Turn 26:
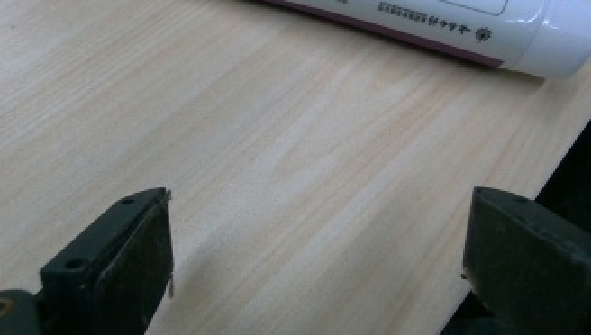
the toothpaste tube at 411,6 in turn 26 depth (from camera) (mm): 138
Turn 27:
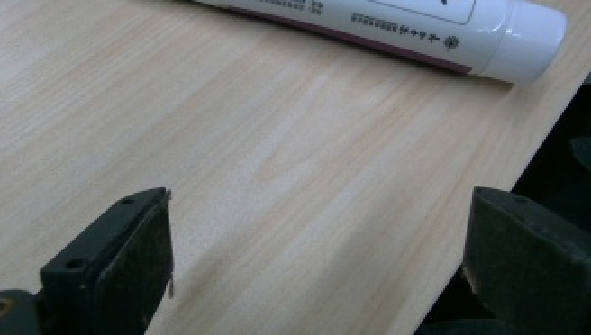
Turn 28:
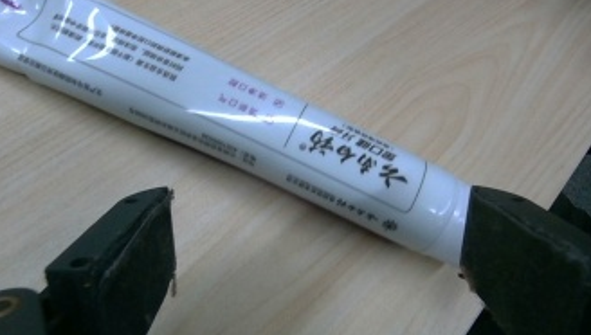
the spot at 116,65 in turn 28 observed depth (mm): 130
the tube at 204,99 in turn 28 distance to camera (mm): 128
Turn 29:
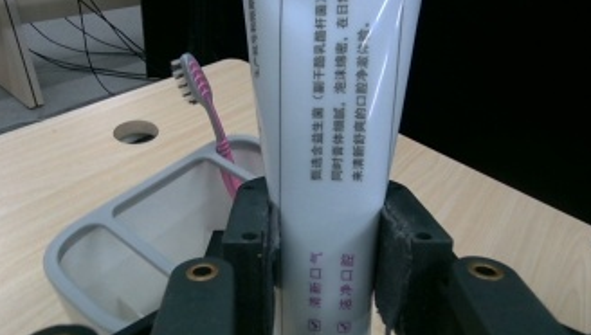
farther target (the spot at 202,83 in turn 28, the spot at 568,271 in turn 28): spot at 202,83 in turn 28
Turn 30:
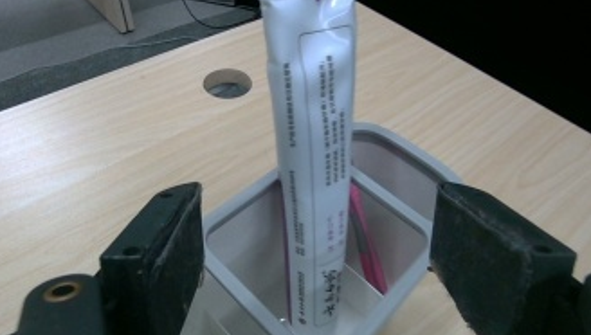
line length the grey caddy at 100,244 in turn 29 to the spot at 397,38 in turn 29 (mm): 179
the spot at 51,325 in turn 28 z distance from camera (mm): 59
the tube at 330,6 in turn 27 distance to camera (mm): 147
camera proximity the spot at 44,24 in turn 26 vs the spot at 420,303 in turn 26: spot at 420,303 in turn 26
